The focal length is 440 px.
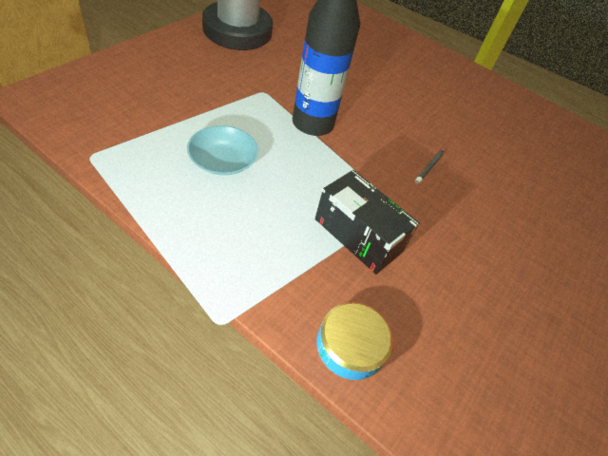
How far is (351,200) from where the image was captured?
23.11 inches

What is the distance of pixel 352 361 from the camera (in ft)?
1.597

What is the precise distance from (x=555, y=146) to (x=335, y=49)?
496 millimetres

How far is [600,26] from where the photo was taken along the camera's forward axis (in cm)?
228.4

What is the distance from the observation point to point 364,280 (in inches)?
23.49

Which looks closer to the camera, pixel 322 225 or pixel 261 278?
pixel 261 278

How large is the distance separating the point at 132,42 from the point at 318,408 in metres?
0.978

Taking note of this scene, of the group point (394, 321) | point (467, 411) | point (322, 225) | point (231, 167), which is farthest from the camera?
point (231, 167)

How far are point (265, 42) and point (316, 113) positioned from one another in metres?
0.284

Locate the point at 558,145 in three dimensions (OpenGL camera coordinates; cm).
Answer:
(49.0, 15.8, -85.6)

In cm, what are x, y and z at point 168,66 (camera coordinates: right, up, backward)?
(-25.1, 30.1, -82.5)

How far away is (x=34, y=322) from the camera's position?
121.6 cm

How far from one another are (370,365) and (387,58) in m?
0.708

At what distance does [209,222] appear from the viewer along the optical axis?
0.615 meters

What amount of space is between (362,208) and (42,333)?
3.432 ft

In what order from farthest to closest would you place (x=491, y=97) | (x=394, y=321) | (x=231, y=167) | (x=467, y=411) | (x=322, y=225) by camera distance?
(x=491, y=97) → (x=231, y=167) → (x=322, y=225) → (x=394, y=321) → (x=467, y=411)

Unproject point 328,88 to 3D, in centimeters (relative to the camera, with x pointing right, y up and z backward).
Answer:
(3.8, 21.6, -69.0)

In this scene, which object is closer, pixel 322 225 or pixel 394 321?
pixel 394 321

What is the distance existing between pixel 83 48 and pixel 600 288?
6.046 feet

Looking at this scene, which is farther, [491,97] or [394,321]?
[491,97]

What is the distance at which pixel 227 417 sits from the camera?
1141 millimetres

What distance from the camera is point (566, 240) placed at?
2.300ft

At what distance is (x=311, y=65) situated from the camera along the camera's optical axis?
26.29 inches
